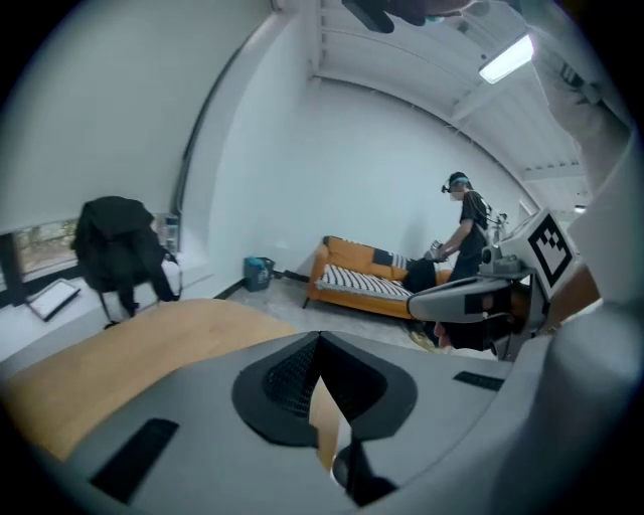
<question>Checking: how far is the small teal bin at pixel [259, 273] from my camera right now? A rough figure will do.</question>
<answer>It's about 131 cm away.</answer>
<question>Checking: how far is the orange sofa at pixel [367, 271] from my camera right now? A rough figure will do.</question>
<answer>It's about 150 cm away.</answer>
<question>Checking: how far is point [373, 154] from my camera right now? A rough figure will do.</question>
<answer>It's about 152 cm away.</answer>
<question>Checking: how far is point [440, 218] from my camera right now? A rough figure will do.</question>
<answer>It's about 165 cm away.</answer>
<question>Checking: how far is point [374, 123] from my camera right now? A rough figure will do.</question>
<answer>It's about 142 cm away.</answer>
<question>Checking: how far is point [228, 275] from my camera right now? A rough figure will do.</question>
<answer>It's about 109 cm away.</answer>
